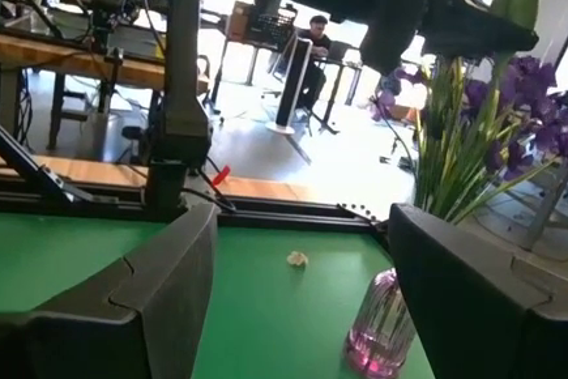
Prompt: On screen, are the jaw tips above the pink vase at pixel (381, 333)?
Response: Yes.

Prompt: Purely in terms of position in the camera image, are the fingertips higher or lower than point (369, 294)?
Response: The fingertips are higher in the camera image.

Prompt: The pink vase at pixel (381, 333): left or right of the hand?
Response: Right.

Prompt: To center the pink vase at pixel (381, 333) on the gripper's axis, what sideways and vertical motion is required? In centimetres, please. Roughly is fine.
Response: The gripper should go 10 centimetres to the right and 27 centimetres down.

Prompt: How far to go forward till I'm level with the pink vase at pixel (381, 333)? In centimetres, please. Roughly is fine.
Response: Estimated 24 centimetres.

